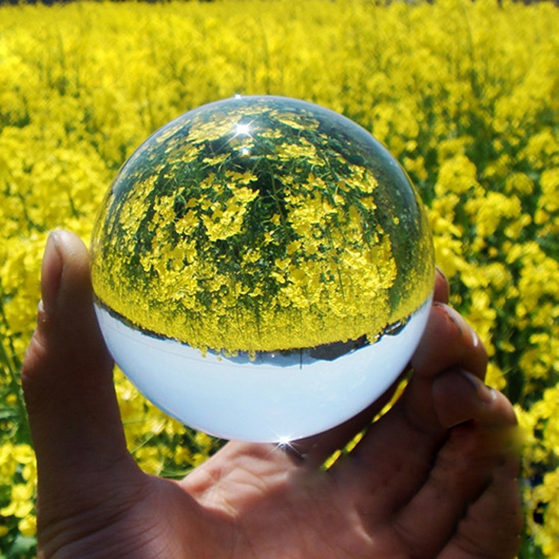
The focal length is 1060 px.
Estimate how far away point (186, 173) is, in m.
0.244
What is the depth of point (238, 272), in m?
0.238
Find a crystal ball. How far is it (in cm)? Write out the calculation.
Location: (261, 268)
Endpoints: (228, 101), (295, 436)
Span in the image = sqrt((295 - 228)^2 + (436 - 101)^2) = 342 px
True span ≈ 7.9 cm
Depth = focal length * true span / span in the image = 1060 * 7.9 / 342 = 24.5 cm
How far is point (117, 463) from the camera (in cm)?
29.3
